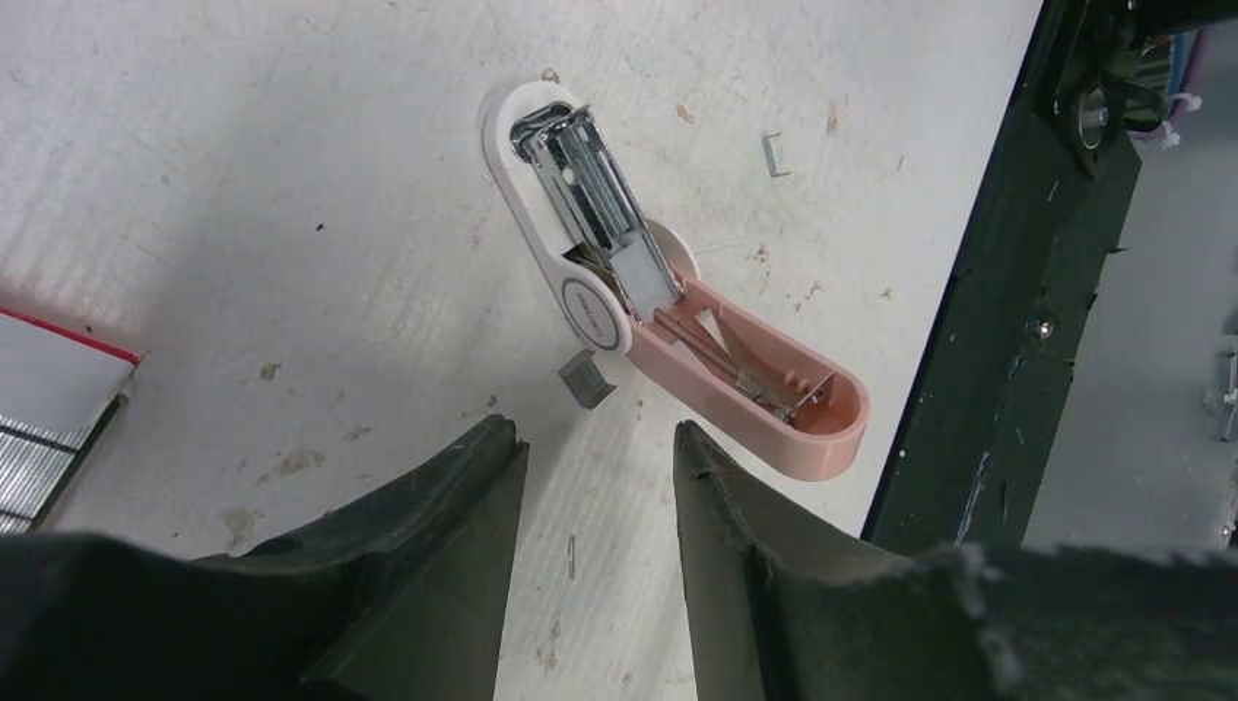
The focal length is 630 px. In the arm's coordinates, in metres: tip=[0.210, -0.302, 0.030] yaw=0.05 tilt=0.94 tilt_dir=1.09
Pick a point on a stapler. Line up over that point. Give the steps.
Stapler: at (780, 397)
Going straight down, the gripper lands at: (549, 413)
Offset right in the picture ≈ 0.025 m
Offset up in the picture ≈ 0.010 m
Picture right, in the arm's axes = (cos(yaw), sin(yaw)) = (cos(0.05), sin(0.05)) = (0.999, 0.050)
Picture up, in the arm's axes = (-sin(yaw), cos(yaw)) = (-0.050, 0.999)
Move = offset right * picture right + offset up * picture up = 0.025 * (0.999, 0.050) + 0.010 * (-0.050, 0.999) = (0.024, 0.011) m
Target = tip + move = (0.210, -0.302) + (0.024, 0.011) = (0.234, -0.291) m
Length of the move = sqrt(0.024^2 + 0.011^2) = 0.026 m
Lined up before the move (within 0.02 m)? 0.026 >= 0.02, so no
